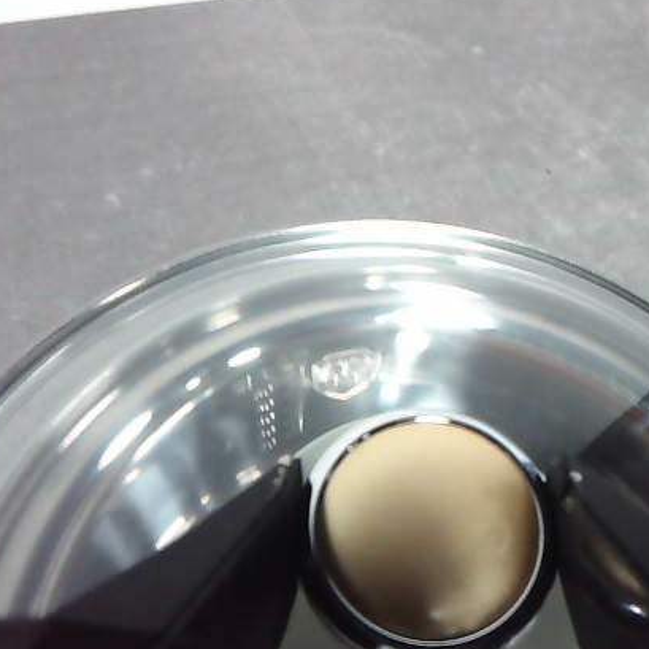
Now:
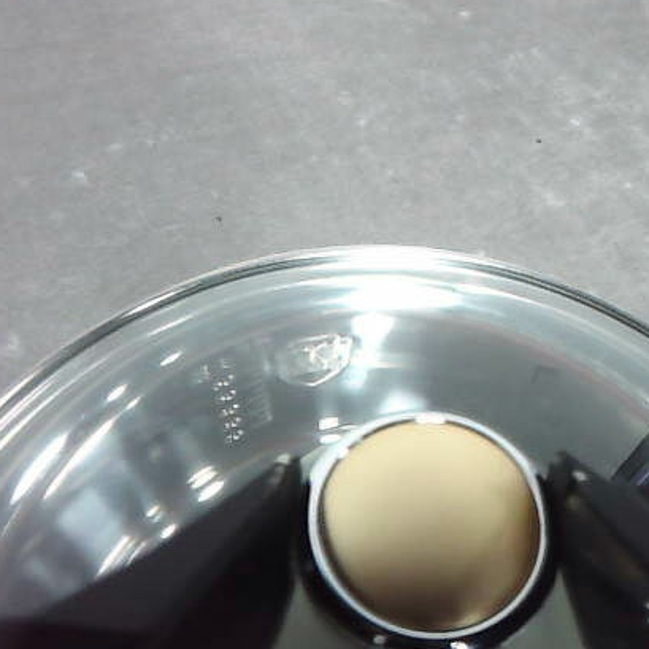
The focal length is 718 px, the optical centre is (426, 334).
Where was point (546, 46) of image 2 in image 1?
[555, 81]
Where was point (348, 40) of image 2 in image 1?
[366, 73]
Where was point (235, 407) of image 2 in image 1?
[272, 416]
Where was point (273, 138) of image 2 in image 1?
[296, 166]
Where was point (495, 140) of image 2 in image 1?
[507, 170]
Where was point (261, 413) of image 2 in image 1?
[295, 422]
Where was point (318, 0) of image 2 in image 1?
[337, 35]
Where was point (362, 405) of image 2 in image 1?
hidden
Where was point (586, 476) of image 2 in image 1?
on the gripper
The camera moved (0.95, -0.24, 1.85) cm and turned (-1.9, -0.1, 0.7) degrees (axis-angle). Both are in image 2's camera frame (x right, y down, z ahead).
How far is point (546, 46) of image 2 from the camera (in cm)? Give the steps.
Match in image 1: (555, 81)
Lens distortion: small
Without the rotation = (555, 81) rotated by (1.9, 0.1, -0.7) degrees = (555, 52)
Disparity in x = 555 − 546 = 9 px, too small to triangulate
Depth by eye ≈ 56.1 cm
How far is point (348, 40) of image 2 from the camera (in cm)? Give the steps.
Match in image 1: (366, 73)
Lens distortion: small
Without the rotation = (366, 73) rotated by (1.9, 0.1, -0.7) degrees = (363, 47)
Disparity in x = 363 − 348 = 15 px
Pixels from centre = 363 − 426 = -63 px
Depth = (focal length × move right − pixels from centre × move ahead) ÷ disparity = (718 × 0.95 − (-63) × 1.85) ÷ 15 = (682.1 − (-116.55)) ÷ 15 = 798.65 ÷ 15 = 53.2 cm
